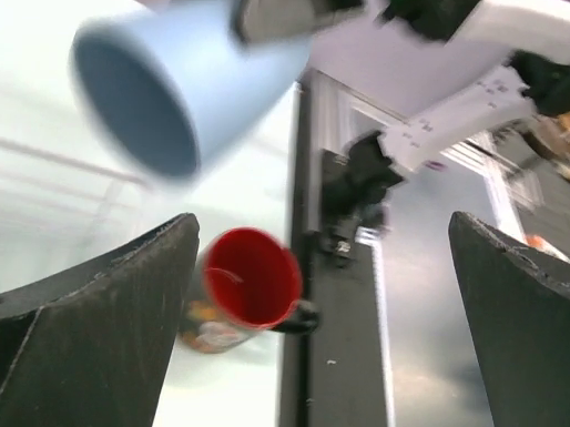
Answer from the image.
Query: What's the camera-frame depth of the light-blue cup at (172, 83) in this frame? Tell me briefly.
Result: Around 16.4 cm.
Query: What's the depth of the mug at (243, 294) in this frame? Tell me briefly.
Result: Around 50.9 cm.
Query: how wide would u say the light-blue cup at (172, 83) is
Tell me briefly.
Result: Best guess: 8.4 cm.
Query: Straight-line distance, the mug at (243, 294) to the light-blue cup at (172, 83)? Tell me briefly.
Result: They're about 39.0 cm apart.
